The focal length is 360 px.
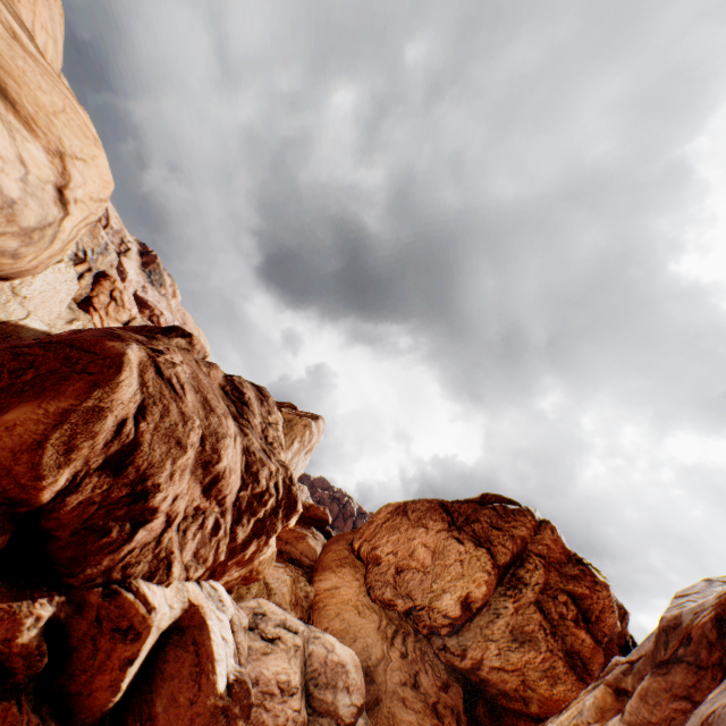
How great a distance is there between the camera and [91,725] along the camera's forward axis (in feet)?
35.2

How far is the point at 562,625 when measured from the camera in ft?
82.3

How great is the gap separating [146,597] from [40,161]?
45.8ft

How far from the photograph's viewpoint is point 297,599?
32.4 meters

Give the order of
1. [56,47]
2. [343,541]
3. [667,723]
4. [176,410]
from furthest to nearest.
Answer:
[343,541]
[176,410]
[56,47]
[667,723]

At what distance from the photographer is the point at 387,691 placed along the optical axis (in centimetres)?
2789

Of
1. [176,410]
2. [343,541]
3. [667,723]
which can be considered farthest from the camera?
[343,541]

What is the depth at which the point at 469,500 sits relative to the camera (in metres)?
35.8

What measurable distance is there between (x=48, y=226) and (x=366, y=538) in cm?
3688

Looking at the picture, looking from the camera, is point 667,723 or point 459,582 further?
point 459,582

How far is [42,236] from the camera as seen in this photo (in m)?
3.46

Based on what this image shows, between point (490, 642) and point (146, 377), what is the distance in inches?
1134

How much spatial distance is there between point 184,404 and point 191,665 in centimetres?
953

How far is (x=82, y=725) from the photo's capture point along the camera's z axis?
1053 cm

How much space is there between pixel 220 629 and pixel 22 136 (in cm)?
1705

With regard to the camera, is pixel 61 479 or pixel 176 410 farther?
pixel 176 410

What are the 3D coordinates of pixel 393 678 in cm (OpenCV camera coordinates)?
(234, 2456, 2822)

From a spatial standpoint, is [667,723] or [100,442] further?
[100,442]

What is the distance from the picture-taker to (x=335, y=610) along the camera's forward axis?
3156 centimetres

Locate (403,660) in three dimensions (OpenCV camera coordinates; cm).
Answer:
(322, 2379, 2900)

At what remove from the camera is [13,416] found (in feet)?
35.2

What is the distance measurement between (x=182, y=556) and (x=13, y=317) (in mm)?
16192

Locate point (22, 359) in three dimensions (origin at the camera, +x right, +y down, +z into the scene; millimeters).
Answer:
(-11966, -139, 12742)
